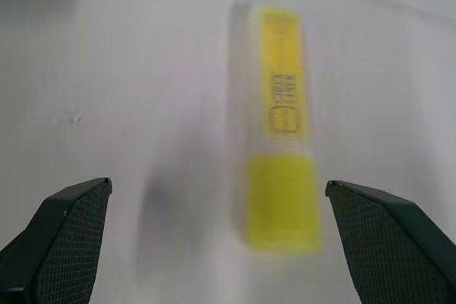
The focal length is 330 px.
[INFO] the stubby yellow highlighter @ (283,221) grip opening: 2.8 centimeters
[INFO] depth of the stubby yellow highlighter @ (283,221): 13.3 centimeters
